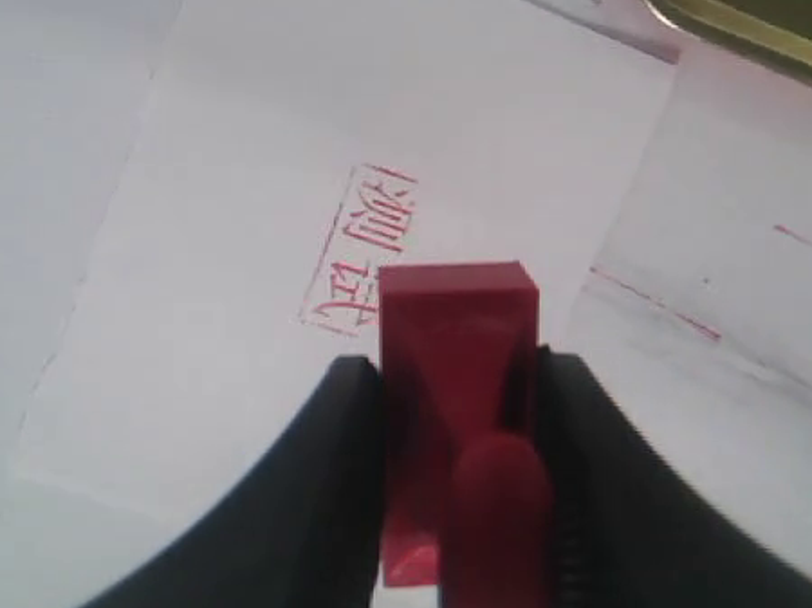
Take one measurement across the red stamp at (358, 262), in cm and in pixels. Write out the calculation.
Actual size ≈ 4.2 cm
Endpoints: (333, 331), (393, 170)
Size in the image = √((393 - 333)² + (331 - 170)²) = 172 px
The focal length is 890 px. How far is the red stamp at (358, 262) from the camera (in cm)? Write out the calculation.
Distance = focal length · actual size / size in the image = 890 · 4.2 / 172 = 21.7 cm
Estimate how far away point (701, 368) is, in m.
0.221
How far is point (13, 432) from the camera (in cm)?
21.3
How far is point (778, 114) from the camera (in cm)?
21.0
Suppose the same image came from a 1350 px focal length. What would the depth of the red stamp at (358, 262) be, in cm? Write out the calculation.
Distance = focal length · actual size / size in the image = 1350 · 4.2 / 172 = 33.0 cm
